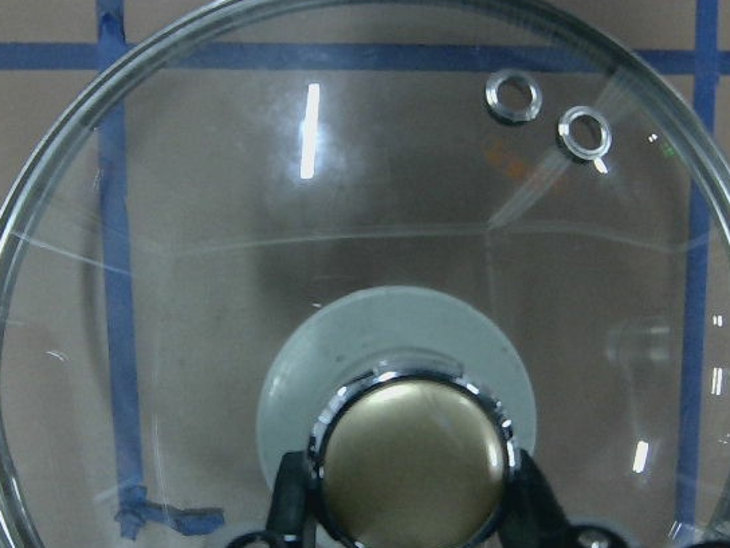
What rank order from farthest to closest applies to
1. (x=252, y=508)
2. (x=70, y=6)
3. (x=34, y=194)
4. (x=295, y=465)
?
(x=252, y=508), (x=70, y=6), (x=34, y=194), (x=295, y=465)

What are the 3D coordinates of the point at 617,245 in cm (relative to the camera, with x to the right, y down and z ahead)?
(10.6, -1.2, 26.0)

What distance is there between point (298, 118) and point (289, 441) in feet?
0.434

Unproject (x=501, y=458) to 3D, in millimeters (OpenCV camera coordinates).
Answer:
(28, 39, 131)

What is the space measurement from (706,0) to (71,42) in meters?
0.252

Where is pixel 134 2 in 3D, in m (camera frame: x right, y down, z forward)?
(-0.086, -0.101, 0.228)

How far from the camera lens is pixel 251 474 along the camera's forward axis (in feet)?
0.833

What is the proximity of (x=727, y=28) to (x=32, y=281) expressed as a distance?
0.296 meters

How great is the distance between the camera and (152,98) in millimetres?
233

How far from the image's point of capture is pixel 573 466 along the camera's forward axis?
270 mm

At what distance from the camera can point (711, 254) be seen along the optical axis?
0.871 feet

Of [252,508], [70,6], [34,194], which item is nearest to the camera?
[34,194]

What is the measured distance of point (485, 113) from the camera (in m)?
0.248

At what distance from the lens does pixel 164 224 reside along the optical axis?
23.9 centimetres

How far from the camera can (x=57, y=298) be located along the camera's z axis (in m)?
0.237

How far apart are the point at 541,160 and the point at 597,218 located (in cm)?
3.4

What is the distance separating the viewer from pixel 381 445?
129 mm

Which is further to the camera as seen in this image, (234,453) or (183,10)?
(234,453)

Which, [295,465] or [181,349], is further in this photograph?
[181,349]

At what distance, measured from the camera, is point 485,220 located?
0.253 metres

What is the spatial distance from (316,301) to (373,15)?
11.4 cm

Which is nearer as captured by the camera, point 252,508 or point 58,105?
point 58,105

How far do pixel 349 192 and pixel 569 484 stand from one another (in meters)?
0.157
